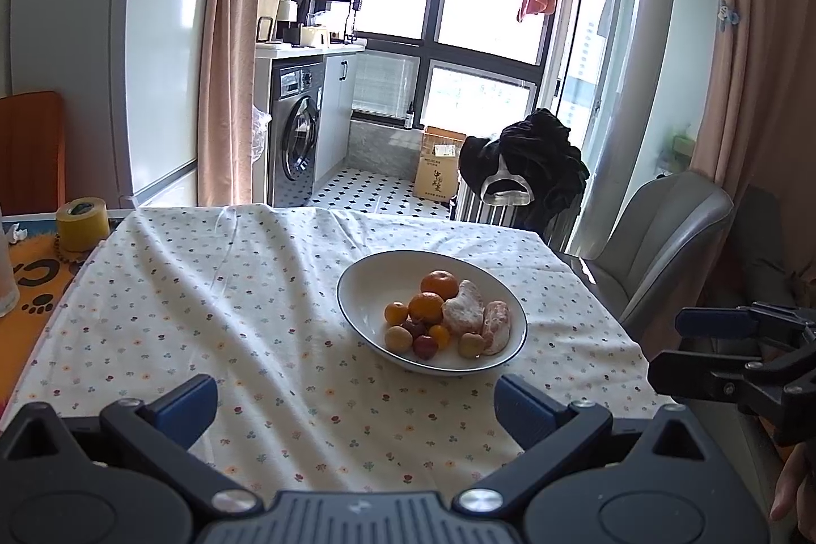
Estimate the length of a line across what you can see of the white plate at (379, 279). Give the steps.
Real span ~ 20.6 cm
Opposite edges: (337, 291), (525, 336)
Span in pixels = sqrt((525 - 337)**2 + (336 - 291)**2) = 193 px
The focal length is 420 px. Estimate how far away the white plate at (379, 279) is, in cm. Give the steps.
Distance from the camera = focal length * real span / span in pixels = 420 * 20.6 / 193 = 44.8 cm
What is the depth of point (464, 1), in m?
2.33
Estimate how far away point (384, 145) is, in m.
2.98
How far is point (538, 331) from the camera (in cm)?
48.0
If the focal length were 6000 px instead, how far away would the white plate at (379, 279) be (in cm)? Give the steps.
Distance from the camera = focal length * real span / span in pixels = 6000 * 20.6 / 193 = 640.4 cm
